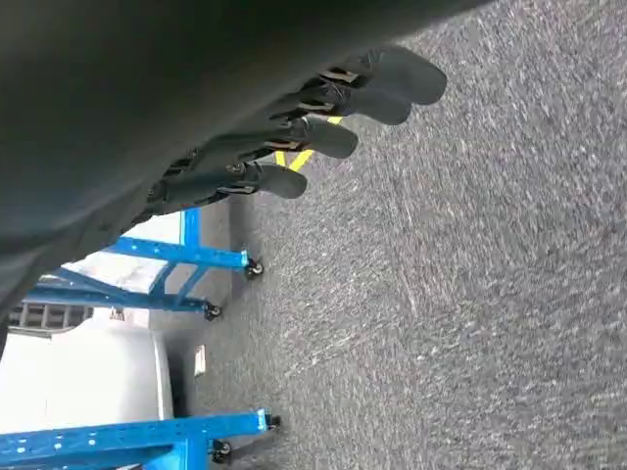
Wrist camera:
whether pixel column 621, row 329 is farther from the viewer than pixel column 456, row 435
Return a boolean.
false

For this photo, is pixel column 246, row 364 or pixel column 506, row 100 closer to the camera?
pixel column 506, row 100

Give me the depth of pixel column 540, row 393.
about 398 mm

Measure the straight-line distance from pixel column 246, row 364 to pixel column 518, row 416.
about 612 mm

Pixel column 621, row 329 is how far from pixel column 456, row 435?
about 227 mm

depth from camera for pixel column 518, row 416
about 414 mm

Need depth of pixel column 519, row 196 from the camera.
about 434 mm

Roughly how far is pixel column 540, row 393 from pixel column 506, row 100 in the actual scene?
about 316 mm

